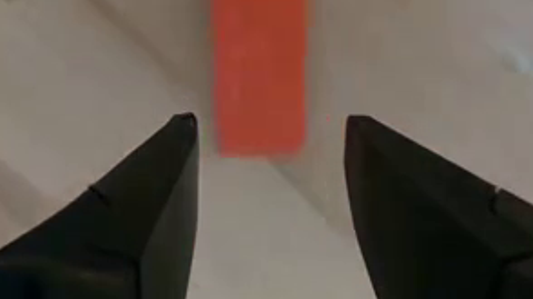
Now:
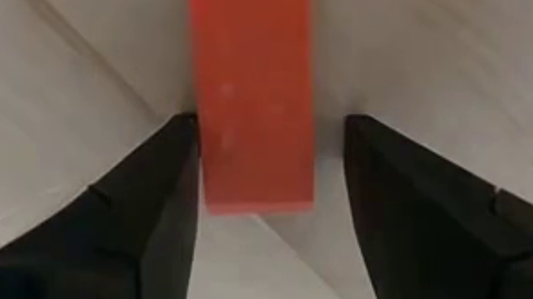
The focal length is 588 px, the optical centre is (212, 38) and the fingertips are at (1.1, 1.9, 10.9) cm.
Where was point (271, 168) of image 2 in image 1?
[271, 119]
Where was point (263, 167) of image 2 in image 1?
[265, 113]
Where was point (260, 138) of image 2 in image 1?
[262, 90]
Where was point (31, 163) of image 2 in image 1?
[82, 127]
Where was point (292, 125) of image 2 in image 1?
[289, 83]
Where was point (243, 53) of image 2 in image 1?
[250, 22]
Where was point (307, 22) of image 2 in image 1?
out of view
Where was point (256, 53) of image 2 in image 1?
[259, 21]
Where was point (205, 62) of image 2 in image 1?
[221, 30]
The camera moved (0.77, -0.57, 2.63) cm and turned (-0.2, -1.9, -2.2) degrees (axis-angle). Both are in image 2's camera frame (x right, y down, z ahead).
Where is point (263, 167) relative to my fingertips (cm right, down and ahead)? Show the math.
Match in image 1: (265, 113)
Lens distortion: small
Without the rotation = (265, 113) rotated by (0.2, 1.9, 2.2) degrees = (282, 114)
Disparity in y = 114 - 167 = -53 px
Pixels from centre = 114 - 38 = 76 px
Depth = (focal length * move down - pixels from centre * move ahead) / disparity = (588 * (-0.57) - 76 * 2.63) / (-53) = (-335.16 - 199.88) / (-53) = -535.04 / (-53) = 10.1 cm
Right of the camera = (x - centre x) * depth / focal length = (263 - 212) * 10.1 / 588 = 0.9 cm
Down from the camera = (y - centre y) * depth / focal length = (167 - 38) * 10.1 / 588 = 2.2 cm
From the fingertips = (right, down, depth) - fingertips = (0.9, 2.2, 10.1) - (1.1, 1.9, 10.9) = (-0.2, 0.3, -0.8) cm
Between the fingers? yes
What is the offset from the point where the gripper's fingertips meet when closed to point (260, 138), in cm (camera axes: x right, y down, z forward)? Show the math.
Match in image 1: (262, 90)
Lens distortion: small
Without the rotation = (262, 90) rotated by (0.2, 1.9, 2.2) degrees = (280, 90)
Disparity in y = 90 - 138 = -48 px
Pixels from centre = 90 - 38 = 52 px
Depth = (focal length * move down - pixels from centre * move ahead) / disparity = (588 * (-0.57) - 52 * 2.63) / (-48) = (-335.16 - 136.76) / (-48) = -471.92 / (-48) = 9.8 cm
Right of the camera = (x - centre x) * depth / focal length = (260 - 212) * 9.8 / 588 = 0.8 cm
Down from the camera = (y - centre y) * depth / focal length = (138 - 38) * 9.8 / 588 = 1.7 cm
From the fingertips = (right, down, depth) - fingertips = (0.8, 1.7, 9.8) - (1.1, 1.9, 10.9) = (-0.3, -0.2, -1.1) cm
Between the fingers? yes
